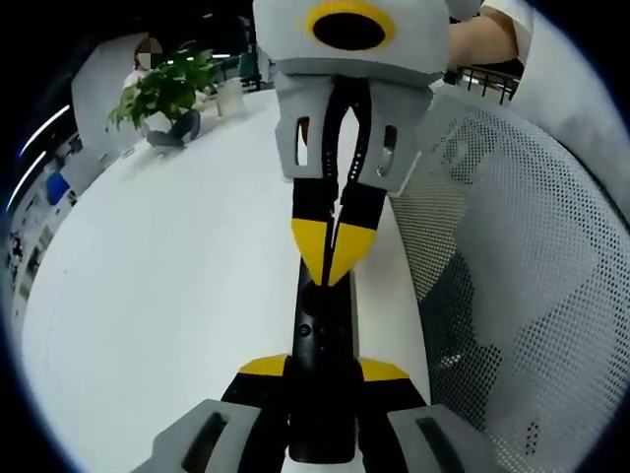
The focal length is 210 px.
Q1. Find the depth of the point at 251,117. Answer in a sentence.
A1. Relative to the camera, the point at 251,117 sits at a depth of 0.510 metres.

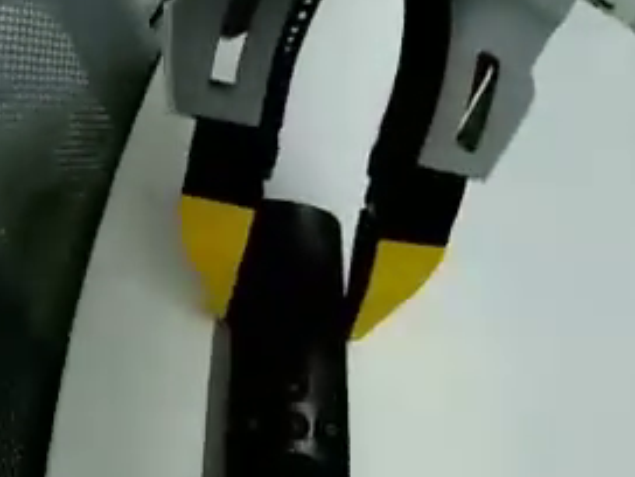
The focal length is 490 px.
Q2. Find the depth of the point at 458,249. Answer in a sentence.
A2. Relative to the camera, the point at 458,249 sits at a depth of 0.230 metres.

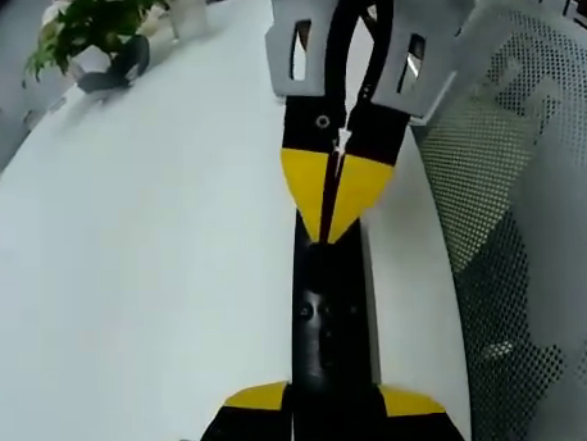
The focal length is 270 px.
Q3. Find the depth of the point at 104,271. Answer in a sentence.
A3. Relative to the camera, the point at 104,271 sits at a depth of 0.195 metres.

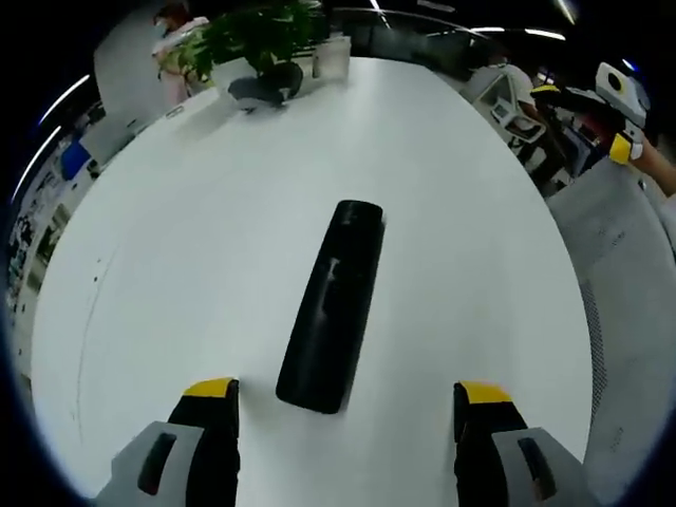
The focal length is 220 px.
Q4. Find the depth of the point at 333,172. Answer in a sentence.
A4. Relative to the camera, the point at 333,172 sits at a depth of 0.234 metres.

